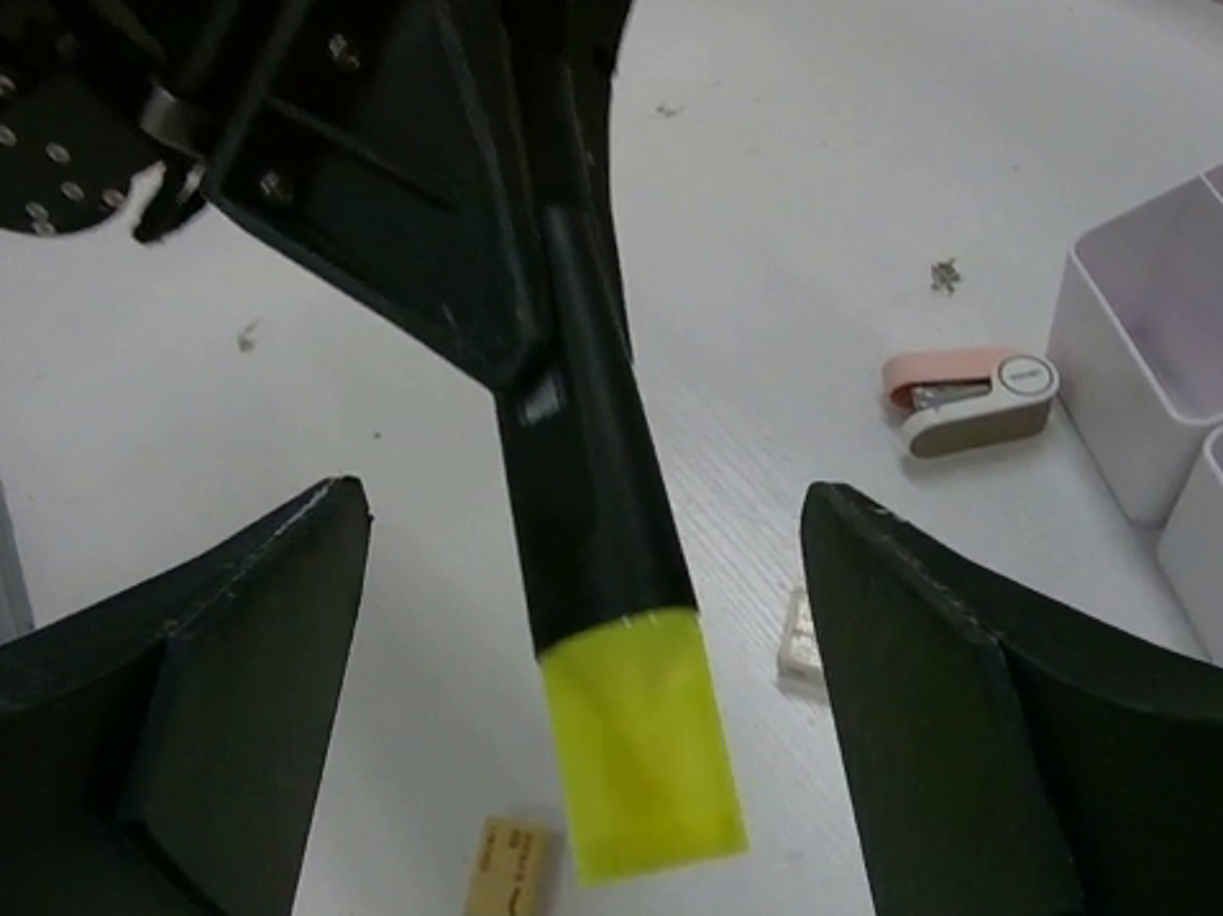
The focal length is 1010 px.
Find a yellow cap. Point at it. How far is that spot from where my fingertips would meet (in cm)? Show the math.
Where the fingertips would meet: at (579, 503), depth: about 14.9 cm
Yellow cap: at (646, 750), depth: about 12.9 cm
Forward = object depth - fingertip depth = 12.9 - 14.9 = -2.0 cm
Right of the fingertips: about 0.9 cm
Down from the fingertips: about 2.9 cm
Total distance = sqrt(forward^2 + right^2 + down^2) = sqrt((-2.0)^2 + 0.9^2 + 2.9^2) = 3.6 cm
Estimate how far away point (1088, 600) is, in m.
0.368
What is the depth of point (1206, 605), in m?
0.340
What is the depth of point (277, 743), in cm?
10.9
